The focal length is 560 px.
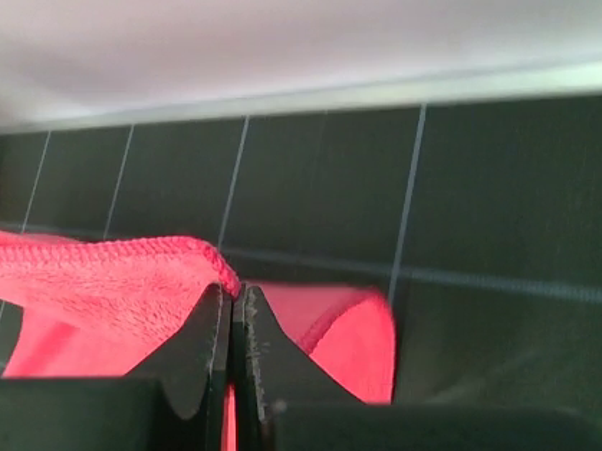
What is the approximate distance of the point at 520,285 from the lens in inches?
9.43

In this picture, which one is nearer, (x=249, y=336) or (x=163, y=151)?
(x=249, y=336)

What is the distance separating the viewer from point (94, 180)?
1.319 ft

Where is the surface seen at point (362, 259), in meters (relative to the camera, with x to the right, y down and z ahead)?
(0.029, 0.017, 0.278)

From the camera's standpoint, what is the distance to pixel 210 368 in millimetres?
88

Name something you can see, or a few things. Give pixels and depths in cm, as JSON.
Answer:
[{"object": "hem", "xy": [101, 254], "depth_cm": 14.5}]

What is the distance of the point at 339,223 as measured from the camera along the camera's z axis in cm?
29.0

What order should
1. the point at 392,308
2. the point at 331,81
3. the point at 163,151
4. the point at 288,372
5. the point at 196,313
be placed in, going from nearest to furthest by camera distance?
the point at 288,372, the point at 196,313, the point at 392,308, the point at 331,81, the point at 163,151

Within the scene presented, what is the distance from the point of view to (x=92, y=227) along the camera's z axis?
39.0 cm

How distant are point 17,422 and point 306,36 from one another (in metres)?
0.264

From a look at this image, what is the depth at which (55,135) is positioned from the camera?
44.4 cm

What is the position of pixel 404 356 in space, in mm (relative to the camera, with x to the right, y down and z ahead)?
(46, 59, 256)

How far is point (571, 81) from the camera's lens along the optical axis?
0.251m

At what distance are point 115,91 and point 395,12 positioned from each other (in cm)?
21.4

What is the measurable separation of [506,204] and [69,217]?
0.997 feet

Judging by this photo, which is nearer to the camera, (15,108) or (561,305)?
(561,305)

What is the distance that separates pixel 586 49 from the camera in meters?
0.245

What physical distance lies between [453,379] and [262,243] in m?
0.122
